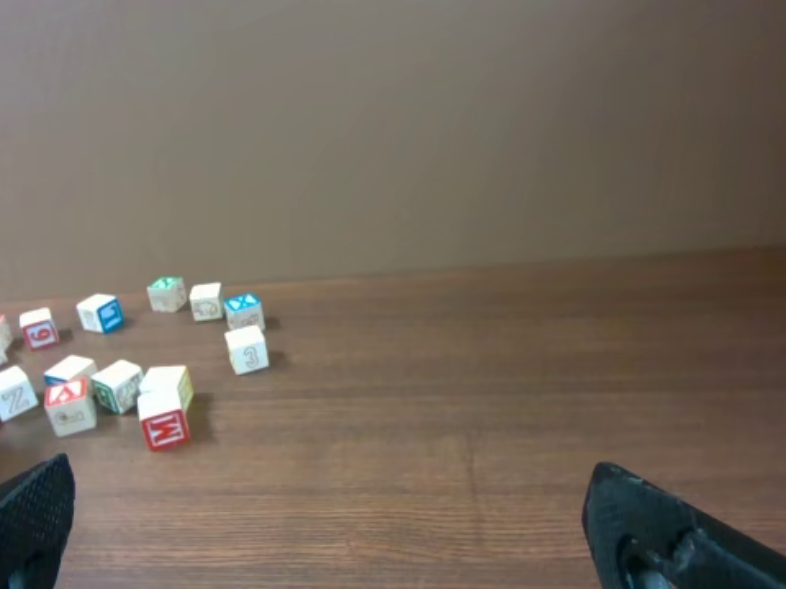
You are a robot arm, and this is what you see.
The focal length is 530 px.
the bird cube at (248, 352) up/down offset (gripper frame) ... down 17 cm
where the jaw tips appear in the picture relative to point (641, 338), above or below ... below
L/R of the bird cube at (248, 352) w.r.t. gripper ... left
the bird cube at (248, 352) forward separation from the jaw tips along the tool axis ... 32 cm
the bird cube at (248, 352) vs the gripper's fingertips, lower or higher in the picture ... higher
